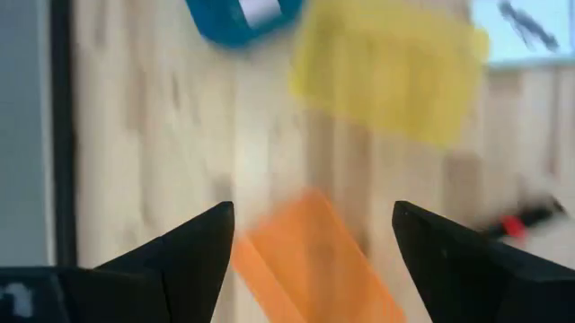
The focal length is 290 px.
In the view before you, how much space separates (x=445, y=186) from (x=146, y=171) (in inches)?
15.21

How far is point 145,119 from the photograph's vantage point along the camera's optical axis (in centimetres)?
38.7

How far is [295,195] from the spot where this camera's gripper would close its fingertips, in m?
0.266

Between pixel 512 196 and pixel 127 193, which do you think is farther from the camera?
pixel 127 193

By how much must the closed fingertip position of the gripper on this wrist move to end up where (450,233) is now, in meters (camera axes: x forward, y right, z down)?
(-0.033, 0.033, -0.001)

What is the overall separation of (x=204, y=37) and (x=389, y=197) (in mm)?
298

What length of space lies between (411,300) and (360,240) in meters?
0.099

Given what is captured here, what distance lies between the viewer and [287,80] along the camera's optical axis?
371mm

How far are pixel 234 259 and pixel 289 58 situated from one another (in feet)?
0.889

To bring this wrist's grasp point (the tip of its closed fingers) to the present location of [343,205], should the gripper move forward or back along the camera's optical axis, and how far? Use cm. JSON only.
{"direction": "forward", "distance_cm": 26.1}

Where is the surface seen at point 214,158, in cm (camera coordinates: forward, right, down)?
(38.2, -9.9, -0.8)

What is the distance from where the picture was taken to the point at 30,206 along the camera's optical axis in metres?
0.403

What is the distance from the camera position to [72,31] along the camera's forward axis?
1.285ft

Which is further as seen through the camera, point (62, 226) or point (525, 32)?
point (62, 226)

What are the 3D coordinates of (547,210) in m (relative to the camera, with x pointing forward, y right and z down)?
(0.344, 0.309, 0.055)

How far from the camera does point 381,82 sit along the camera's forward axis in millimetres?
361

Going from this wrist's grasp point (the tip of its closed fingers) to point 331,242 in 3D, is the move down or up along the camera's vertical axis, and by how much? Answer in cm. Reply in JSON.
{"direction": "down", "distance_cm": 8.2}

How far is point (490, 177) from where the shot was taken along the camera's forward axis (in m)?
0.354

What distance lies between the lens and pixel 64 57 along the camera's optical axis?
1.270ft

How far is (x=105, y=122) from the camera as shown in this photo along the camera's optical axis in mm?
392

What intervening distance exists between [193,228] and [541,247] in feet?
1.438

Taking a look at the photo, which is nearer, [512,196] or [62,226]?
[512,196]

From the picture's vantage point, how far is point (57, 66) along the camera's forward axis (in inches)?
15.11

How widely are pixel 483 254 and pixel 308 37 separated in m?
0.352

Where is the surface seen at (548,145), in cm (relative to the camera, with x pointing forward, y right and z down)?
(34.7, 31.2, -2.2)
